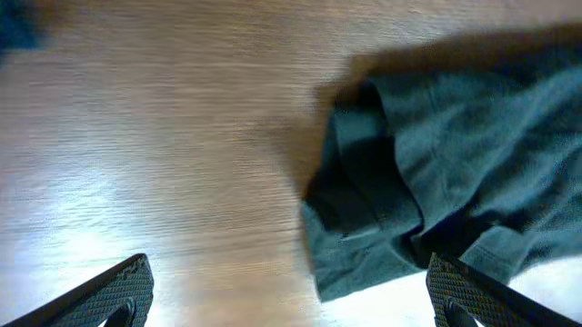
Q: How much left-right adjustment before the fingers are lined up with the dark cloth located at 447,178, in m?
A: right: 0.076
Q: gripper pushed 0.1 m where it points... still short of the dark cloth located at 447,178? True or false?
A: false
Q: To aim straight at the dark cloth located at 447,178, how far up or down in the gripper's own frame should the gripper travel, in m?
A: up: 0.003
